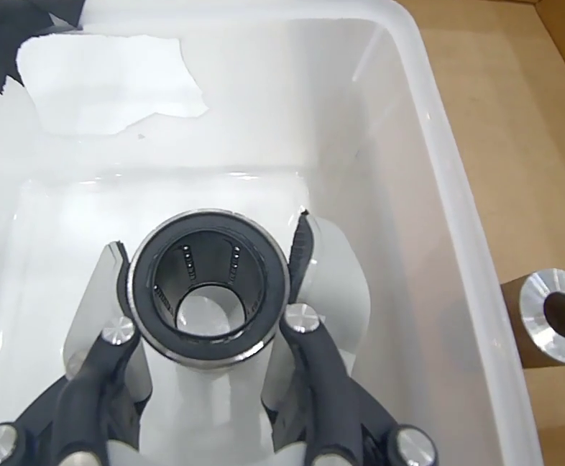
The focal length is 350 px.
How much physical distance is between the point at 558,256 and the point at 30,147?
0.294 meters

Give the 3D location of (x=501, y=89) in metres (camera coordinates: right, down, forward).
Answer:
(0.149, -0.098, 0.253)

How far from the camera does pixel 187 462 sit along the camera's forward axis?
0.143 m

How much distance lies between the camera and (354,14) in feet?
0.408

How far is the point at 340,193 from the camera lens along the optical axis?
169 millimetres

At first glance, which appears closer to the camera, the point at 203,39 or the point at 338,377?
the point at 338,377

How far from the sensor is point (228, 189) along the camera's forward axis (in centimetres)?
19.6

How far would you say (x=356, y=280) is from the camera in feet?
0.344

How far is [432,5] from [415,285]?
0.263 meters

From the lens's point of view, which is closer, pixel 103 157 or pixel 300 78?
pixel 300 78

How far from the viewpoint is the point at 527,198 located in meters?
0.221

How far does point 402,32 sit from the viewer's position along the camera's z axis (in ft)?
0.404

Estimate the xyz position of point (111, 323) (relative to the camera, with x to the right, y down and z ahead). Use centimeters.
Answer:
(-4.4, 2.4, 8.3)

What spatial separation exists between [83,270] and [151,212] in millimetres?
48

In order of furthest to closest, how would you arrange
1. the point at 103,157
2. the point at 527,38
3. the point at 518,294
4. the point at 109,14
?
the point at 527,38
the point at 103,157
the point at 518,294
the point at 109,14

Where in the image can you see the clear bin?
[425,114]

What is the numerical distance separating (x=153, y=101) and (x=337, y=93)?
8.0 centimetres

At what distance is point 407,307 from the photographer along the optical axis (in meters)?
0.116
